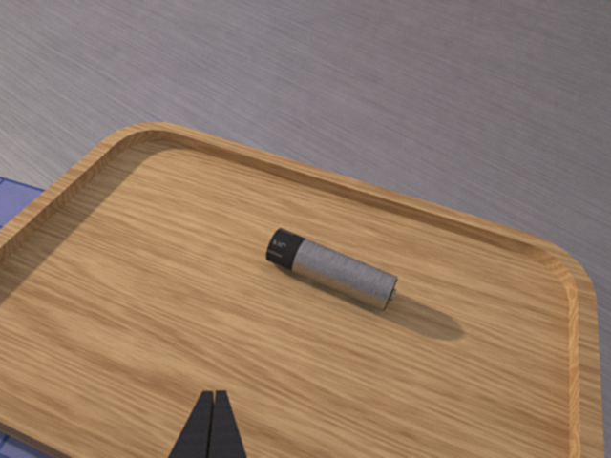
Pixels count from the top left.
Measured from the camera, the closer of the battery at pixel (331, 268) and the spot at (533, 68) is the battery at pixel (331, 268).
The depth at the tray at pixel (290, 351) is 183 millimeters.
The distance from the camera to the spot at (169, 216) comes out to 223 millimeters.
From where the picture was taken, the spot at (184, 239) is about 214 millimeters away.
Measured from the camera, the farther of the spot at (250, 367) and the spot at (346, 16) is the spot at (346, 16).
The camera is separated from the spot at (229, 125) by 282 millimeters.
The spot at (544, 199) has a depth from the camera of 265 millimeters.
